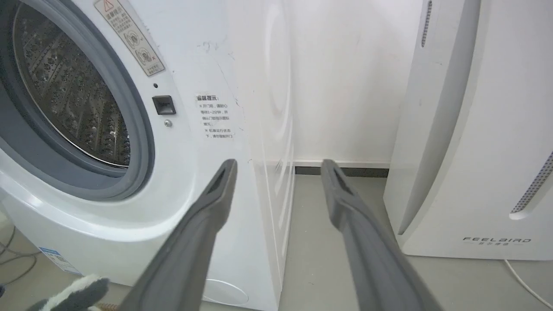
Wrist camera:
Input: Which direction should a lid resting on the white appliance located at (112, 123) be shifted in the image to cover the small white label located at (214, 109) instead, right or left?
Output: right
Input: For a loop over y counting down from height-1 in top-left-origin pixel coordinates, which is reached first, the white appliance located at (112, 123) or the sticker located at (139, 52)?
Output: the white appliance
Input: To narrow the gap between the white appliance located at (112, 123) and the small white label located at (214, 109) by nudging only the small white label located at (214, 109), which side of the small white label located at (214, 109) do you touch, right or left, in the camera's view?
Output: right
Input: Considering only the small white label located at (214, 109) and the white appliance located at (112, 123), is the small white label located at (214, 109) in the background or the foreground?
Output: the foreground
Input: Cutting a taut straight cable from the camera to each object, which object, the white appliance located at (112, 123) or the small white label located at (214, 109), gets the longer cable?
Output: the white appliance
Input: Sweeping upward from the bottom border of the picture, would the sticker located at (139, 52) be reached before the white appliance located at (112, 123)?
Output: no
